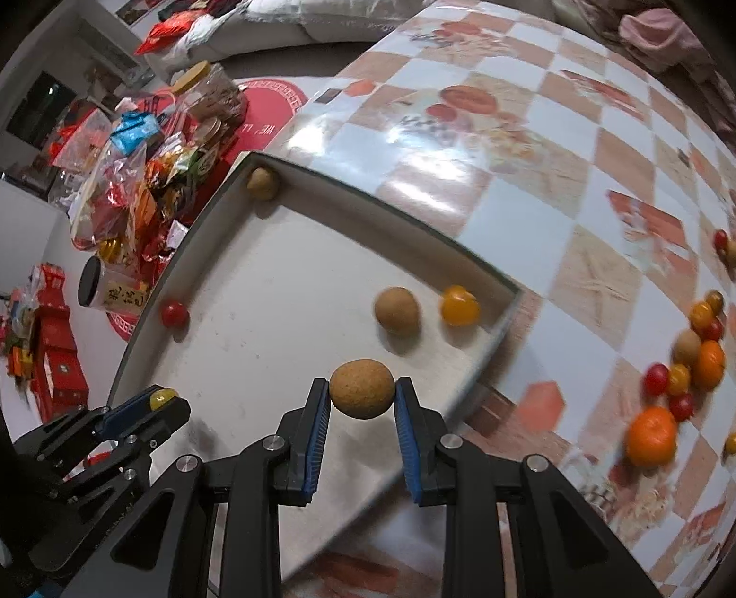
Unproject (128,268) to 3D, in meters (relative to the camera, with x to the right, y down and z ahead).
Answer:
(-0.526, -0.076, 0.481)

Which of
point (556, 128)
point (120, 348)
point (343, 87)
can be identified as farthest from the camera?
point (120, 348)

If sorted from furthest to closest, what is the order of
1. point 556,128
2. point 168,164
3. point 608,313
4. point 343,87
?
point 168,164 → point 343,87 → point 556,128 → point 608,313

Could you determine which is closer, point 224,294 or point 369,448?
point 369,448

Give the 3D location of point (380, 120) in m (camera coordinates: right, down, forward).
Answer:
(0.011, -0.149, 0.211)

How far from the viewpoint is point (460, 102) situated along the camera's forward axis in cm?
19.8

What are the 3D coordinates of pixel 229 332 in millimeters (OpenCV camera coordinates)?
(-98, 23, 190)

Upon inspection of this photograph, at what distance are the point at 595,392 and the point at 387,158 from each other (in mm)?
213

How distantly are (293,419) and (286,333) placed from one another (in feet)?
0.308

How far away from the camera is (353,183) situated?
7.91 inches

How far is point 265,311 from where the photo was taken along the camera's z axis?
0.187 meters

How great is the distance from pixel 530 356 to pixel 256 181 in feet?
0.714

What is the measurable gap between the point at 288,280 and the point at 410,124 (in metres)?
0.156

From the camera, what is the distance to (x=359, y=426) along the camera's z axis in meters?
0.155

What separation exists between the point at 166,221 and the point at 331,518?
552mm

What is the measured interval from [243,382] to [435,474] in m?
0.150

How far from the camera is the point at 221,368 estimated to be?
18.4 cm

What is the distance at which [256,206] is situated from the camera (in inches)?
8.44

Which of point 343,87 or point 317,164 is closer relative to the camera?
point 317,164

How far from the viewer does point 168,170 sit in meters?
0.461

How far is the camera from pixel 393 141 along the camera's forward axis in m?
0.202

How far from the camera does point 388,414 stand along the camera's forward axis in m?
0.153
